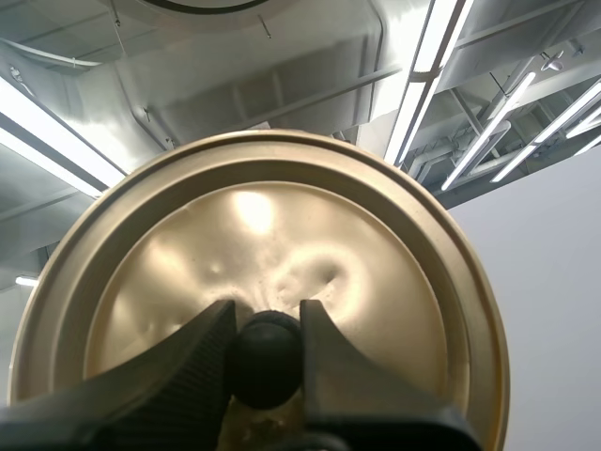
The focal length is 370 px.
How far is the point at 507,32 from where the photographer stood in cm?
156.9

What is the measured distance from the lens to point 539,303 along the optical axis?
330 mm

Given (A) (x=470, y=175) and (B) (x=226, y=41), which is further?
(A) (x=470, y=175)

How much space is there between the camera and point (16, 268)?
242.5 centimetres

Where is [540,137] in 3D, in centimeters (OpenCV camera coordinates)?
(169.5, -63.2, 262.8)

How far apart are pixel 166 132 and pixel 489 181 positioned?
9.216 ft

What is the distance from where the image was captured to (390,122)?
2.273 metres

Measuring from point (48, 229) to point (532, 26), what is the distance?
272.6cm

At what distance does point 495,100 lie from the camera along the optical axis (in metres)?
2.397

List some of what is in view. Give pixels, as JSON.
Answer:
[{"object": "golden lid", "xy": [282, 225]}]

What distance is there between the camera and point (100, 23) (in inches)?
54.99

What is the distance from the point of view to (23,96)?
1.069m

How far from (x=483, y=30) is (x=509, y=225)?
1.519 metres

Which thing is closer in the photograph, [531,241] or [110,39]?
[531,241]

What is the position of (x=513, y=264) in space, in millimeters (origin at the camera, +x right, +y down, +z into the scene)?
(196, 38, 346)

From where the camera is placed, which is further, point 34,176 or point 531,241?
point 34,176

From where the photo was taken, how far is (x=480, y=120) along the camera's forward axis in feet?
8.093

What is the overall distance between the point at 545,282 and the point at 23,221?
8.109 ft
